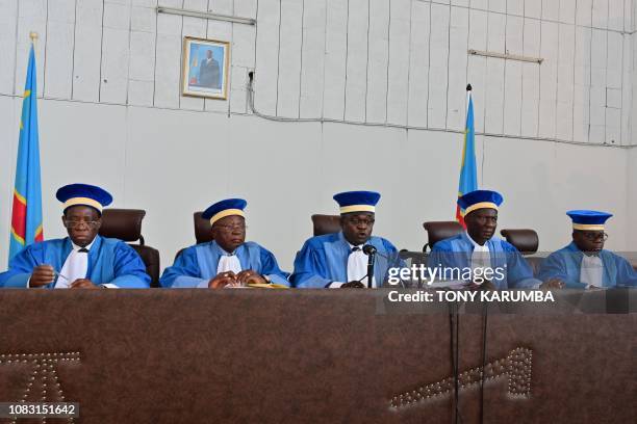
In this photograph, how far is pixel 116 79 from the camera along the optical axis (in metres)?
5.25

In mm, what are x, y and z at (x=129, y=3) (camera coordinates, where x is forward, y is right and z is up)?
(5301, -1605, 1773)

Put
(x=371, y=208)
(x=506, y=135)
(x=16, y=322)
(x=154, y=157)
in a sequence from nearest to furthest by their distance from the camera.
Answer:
(x=16, y=322), (x=371, y=208), (x=154, y=157), (x=506, y=135)

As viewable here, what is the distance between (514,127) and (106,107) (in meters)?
3.96

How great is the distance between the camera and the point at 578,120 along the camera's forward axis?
6.60m

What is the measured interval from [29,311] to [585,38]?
6775 mm

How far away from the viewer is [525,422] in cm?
132

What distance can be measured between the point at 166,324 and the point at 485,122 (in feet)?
18.3

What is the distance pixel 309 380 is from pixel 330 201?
4.55 m

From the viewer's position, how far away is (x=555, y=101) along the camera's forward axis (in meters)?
6.52

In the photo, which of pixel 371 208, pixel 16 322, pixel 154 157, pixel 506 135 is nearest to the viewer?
pixel 16 322

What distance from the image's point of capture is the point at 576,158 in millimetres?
6574

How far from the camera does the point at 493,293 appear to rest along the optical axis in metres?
1.32

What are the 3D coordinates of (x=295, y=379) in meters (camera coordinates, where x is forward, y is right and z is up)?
(1.27, -0.05, -0.34)

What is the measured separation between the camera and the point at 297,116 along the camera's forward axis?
18.9 ft

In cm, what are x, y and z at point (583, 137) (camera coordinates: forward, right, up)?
(660, 280, 79)

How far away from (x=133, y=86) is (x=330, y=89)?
5.79 feet

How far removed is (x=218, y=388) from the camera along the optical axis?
124cm

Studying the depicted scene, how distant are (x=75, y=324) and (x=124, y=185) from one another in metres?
4.30

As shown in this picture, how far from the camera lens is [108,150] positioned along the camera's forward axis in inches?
207

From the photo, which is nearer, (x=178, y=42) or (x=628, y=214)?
(x=178, y=42)

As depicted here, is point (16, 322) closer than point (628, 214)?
Yes
